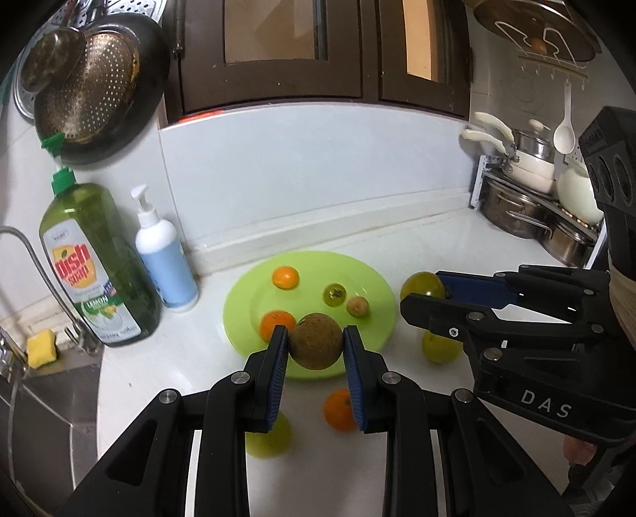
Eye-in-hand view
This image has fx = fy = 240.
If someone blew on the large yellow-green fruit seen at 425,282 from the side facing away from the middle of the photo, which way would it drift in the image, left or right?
Left
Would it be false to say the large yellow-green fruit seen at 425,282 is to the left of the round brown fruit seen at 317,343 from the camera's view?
Yes
